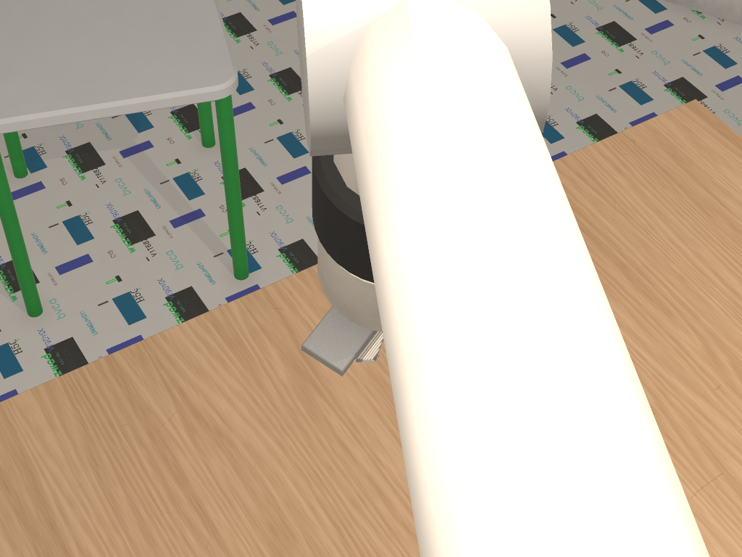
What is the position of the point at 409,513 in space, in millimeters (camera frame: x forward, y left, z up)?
(1030, -29, -182)

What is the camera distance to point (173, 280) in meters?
2.470

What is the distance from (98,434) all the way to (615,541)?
2.888ft

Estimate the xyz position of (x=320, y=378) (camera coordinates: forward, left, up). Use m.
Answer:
(1.122, 0.042, -0.084)

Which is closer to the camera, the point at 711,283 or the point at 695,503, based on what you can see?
the point at 695,503

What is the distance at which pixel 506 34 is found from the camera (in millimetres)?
441

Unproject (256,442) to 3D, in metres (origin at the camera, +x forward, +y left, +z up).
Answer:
(1.076, 0.093, -0.133)

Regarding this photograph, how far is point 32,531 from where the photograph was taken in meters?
1.020

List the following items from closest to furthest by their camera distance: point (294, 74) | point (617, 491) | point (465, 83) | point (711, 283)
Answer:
point (617, 491), point (465, 83), point (711, 283), point (294, 74)

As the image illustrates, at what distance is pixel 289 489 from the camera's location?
1.045 metres

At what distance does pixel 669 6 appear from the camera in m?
3.056

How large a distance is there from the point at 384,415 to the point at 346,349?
0.495 metres

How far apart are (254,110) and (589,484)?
259.0 cm

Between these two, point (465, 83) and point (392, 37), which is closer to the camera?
point (465, 83)

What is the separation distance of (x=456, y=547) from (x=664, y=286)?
964mm

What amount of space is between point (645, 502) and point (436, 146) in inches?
5.39

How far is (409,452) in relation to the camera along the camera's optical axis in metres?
0.302

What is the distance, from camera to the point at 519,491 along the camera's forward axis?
0.261 m

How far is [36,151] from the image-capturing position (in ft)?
8.903

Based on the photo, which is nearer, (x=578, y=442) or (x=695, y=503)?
(x=578, y=442)

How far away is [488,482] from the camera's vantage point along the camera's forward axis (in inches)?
10.48

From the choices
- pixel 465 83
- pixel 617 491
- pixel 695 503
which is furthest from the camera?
pixel 695 503

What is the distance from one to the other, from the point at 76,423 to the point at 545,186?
0.802 meters
